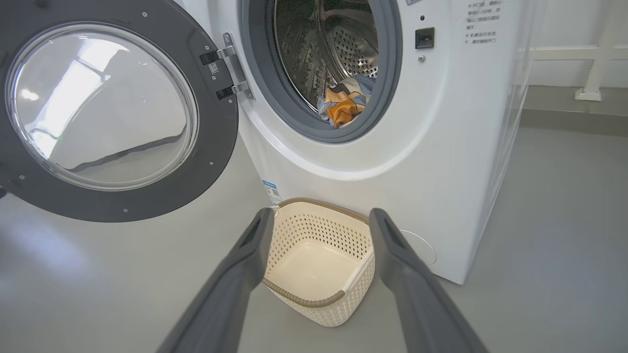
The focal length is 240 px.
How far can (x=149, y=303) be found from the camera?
0.578 metres

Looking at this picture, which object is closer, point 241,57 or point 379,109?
point 379,109

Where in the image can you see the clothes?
[344, 100]

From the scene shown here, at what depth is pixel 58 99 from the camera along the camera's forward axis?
37.0 centimetres

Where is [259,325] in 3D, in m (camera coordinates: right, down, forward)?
(-0.109, 0.301, 0.476)

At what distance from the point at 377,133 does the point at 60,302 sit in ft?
3.183

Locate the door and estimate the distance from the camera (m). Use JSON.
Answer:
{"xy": [113, 108], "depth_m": 0.414}

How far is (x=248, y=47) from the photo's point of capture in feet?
1.504

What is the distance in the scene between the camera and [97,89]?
0.395m

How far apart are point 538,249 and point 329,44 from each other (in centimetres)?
66.4

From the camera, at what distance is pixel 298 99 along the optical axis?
52.2cm

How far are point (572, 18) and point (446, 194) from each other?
857 millimetres

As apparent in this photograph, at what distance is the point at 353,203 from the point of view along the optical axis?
0.494m

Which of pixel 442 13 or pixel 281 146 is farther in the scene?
pixel 281 146

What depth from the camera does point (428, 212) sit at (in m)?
0.380

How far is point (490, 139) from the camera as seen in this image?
26.5 cm

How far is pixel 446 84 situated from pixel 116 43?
50.7 centimetres

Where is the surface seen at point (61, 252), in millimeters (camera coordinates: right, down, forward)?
(-964, 293, 863)

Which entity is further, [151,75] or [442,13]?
[151,75]
